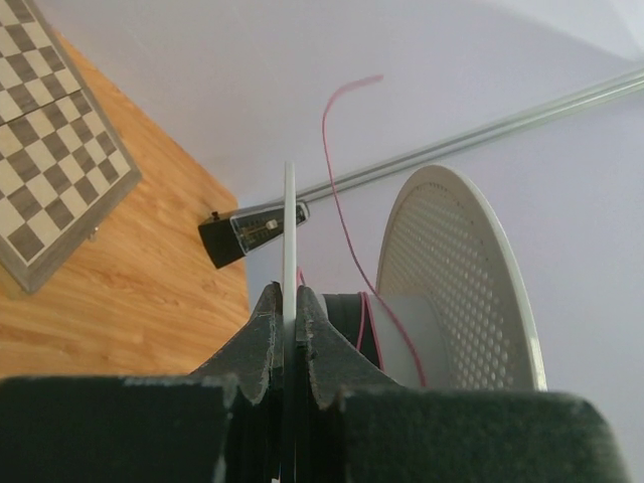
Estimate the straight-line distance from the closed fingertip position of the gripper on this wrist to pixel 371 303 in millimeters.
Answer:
44

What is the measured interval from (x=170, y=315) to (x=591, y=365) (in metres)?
0.710

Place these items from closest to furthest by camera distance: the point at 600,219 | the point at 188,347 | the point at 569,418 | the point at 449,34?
1. the point at 569,418
2. the point at 188,347
3. the point at 449,34
4. the point at 600,219

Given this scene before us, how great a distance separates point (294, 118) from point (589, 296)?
0.635 meters

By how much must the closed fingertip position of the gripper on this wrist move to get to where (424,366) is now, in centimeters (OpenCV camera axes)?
(4.9, 2.8, 1.5)

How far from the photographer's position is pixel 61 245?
45.1 centimetres

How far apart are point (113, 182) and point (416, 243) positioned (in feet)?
1.624

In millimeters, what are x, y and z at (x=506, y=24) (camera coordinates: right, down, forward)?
(309, -365, 750)

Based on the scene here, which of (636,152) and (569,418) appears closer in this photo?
(569,418)

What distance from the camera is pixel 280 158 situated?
943mm

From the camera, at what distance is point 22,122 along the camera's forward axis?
0.447m

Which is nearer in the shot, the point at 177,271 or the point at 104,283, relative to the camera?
the point at 104,283

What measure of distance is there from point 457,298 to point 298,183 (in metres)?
0.902

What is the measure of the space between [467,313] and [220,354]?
0.308 ft

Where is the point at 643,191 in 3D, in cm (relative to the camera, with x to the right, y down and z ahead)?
(60.3, -9.4, 85.0)

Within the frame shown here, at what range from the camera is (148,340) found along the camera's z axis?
0.579m

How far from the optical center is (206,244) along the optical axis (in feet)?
2.689

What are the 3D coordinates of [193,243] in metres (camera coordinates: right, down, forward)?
(-0.234, 0.003, 0.780)

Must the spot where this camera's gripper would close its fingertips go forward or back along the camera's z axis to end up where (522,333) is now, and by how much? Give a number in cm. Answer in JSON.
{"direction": "back", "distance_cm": 3.1}

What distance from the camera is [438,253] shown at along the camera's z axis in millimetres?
178

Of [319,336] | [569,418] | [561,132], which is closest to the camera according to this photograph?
[569,418]

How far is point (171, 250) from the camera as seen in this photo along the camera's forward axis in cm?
70.4

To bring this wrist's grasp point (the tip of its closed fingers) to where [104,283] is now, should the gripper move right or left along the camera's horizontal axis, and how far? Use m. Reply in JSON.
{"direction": "left", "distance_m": 0.264}

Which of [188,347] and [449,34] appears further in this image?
[449,34]

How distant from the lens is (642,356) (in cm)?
75.4

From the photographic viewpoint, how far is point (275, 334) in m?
0.100

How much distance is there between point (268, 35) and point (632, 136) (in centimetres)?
74.1
